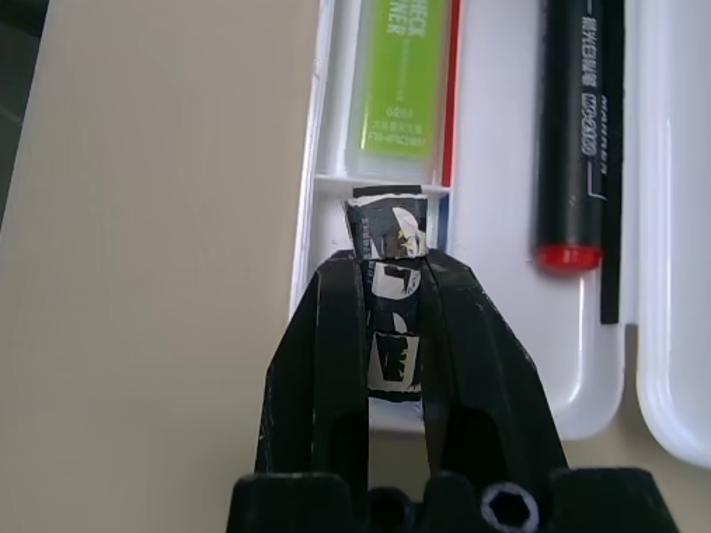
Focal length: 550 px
Range to the highlighter seen at x=400, y=28?
0.147 meters.
I want the one farther from the camera, the spot at x=355, y=528 or the spot at x=13, y=526.
The spot at x=13, y=526.
What depth does the camera see the spot at x=139, y=34 at?
0.153 meters.
Tell me how far into the scene the spot at x=571, y=244 sits, measured from the camera.
0.143 meters.
